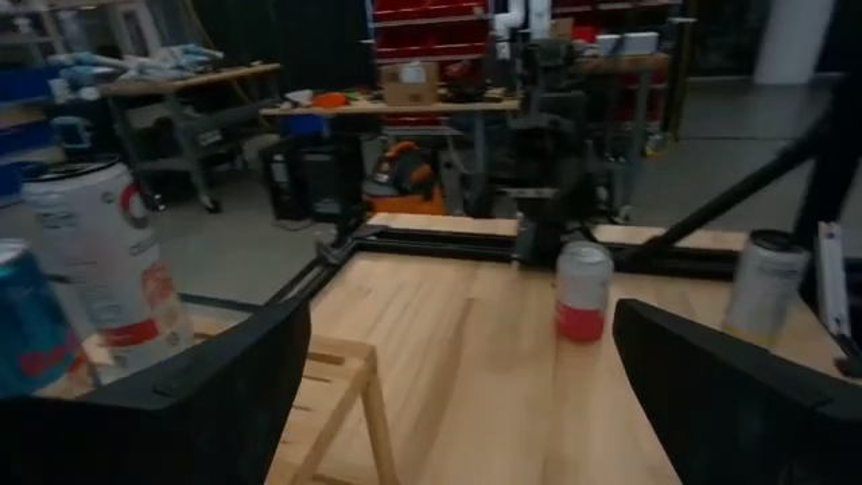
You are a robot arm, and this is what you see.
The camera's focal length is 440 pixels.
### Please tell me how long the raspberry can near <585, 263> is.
around 0.131 m

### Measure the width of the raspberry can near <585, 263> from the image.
around 0.062 m

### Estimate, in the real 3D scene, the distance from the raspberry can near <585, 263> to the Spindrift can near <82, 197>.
around 0.483 m

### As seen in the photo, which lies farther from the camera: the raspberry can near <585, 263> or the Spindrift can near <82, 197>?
the raspberry can

